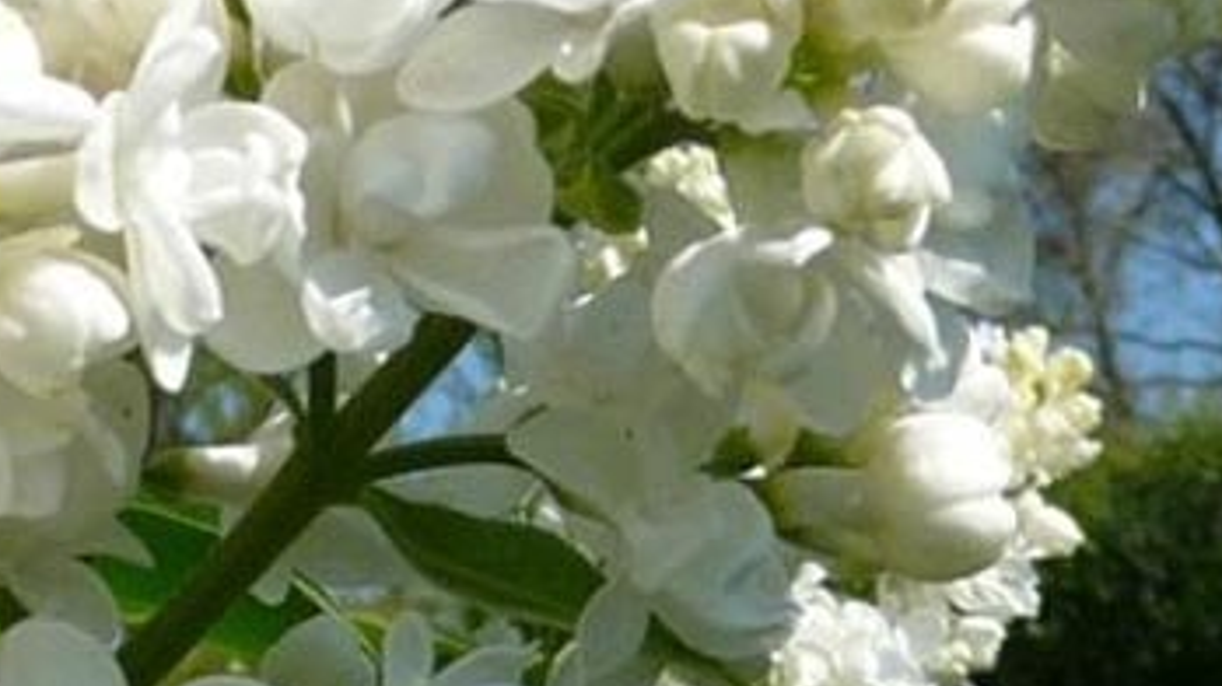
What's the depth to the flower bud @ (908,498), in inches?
It's about 15.6 inches away.

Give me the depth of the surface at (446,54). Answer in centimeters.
Close to 38.5 centimeters.

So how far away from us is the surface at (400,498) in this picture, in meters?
Somewhere near 0.407 meters.

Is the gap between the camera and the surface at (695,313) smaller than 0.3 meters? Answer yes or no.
no

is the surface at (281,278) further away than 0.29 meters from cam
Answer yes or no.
yes

